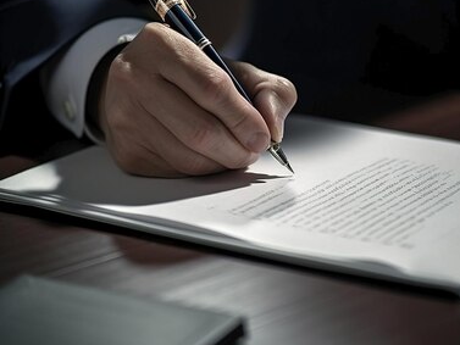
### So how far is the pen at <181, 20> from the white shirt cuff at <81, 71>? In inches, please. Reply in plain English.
A straight line from the pen at <181, 20> to the white shirt cuff at <81, 71> would be 3.7 in long.

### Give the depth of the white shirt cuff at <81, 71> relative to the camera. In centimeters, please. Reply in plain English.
In camera coordinates, the white shirt cuff at <81, 71> has a depth of 82.9 cm.

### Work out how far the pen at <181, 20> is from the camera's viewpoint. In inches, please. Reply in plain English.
Seen from the camera, the pen at <181, 20> lies at a depth of 29.8 in.

